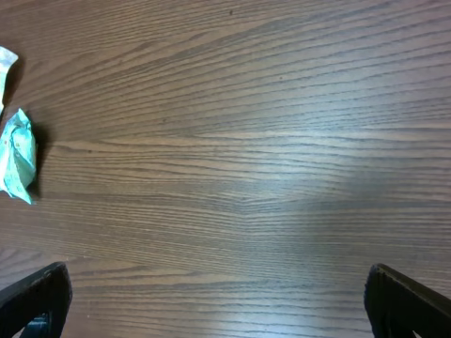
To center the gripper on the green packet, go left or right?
Left
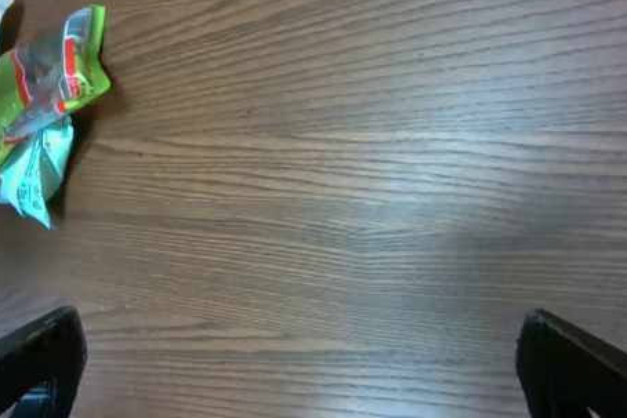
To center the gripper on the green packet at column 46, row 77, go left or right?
Left
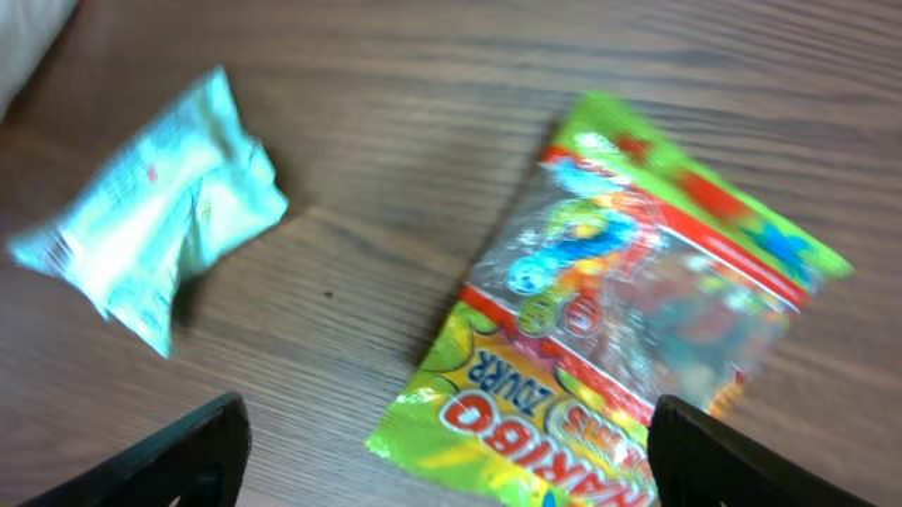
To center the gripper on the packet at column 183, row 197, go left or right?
Left
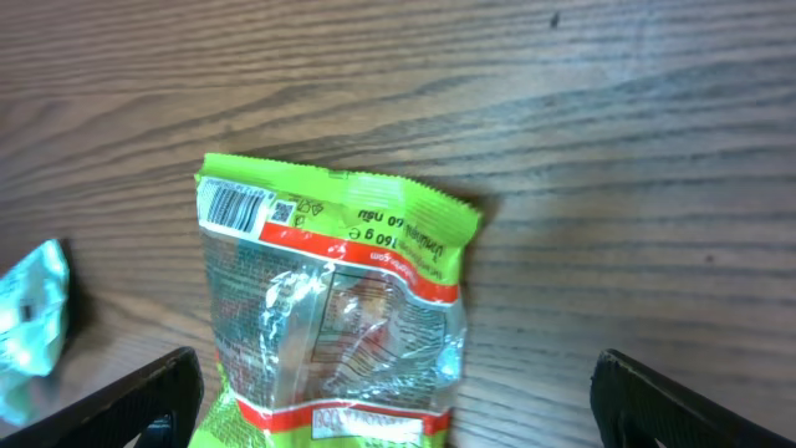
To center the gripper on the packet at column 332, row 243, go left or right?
Left
